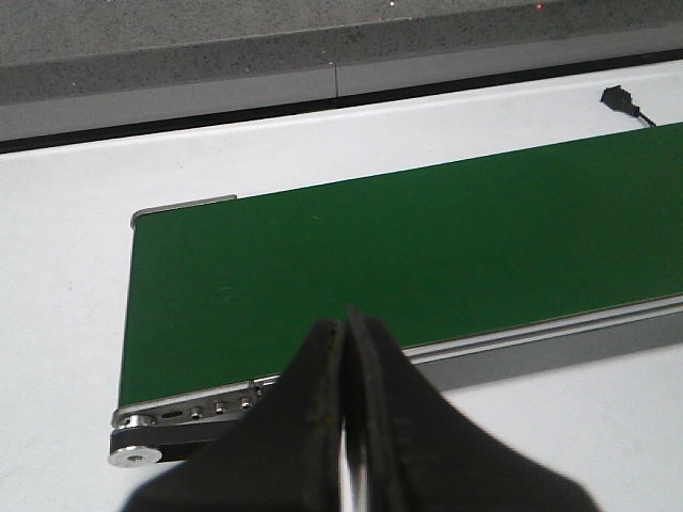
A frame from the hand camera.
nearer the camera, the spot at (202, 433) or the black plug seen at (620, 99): The spot at (202, 433)
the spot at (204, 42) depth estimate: 0.50 m
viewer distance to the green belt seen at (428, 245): 0.36 m
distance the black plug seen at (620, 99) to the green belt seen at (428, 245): 0.33 m
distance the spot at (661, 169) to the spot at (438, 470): 0.41 m
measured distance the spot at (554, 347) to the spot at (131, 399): 0.29 m
